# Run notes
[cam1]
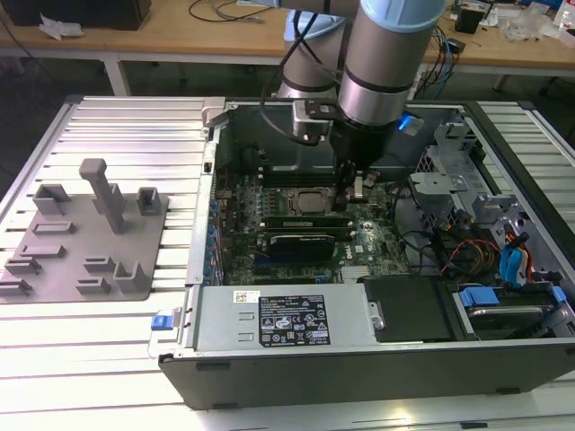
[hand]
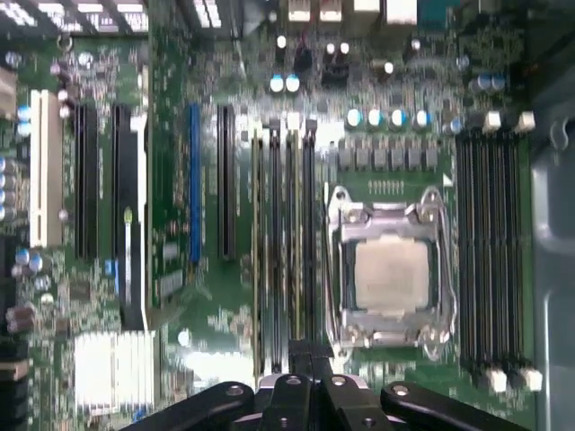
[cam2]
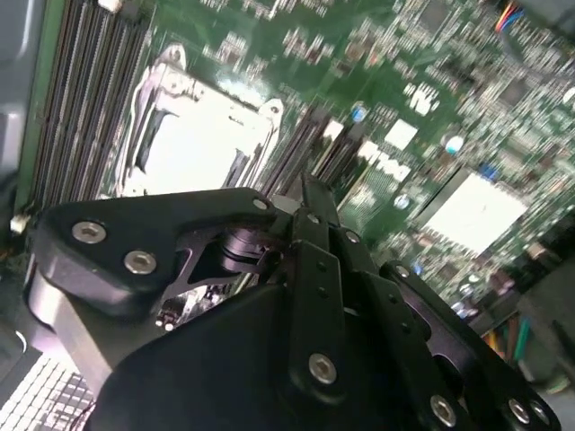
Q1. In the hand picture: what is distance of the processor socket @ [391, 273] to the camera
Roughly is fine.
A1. 206 millimetres.

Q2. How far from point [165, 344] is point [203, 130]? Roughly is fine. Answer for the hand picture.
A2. 128 millimetres.

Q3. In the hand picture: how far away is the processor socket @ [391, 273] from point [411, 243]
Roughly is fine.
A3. 21 millimetres.

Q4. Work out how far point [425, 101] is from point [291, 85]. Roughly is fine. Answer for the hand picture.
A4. 83 millimetres.

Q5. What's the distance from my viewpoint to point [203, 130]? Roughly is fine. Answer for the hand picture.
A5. 212 millimetres.

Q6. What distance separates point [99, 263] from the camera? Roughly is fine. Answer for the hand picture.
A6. 208 millimetres.

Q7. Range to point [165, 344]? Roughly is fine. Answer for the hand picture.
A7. 208 millimetres.

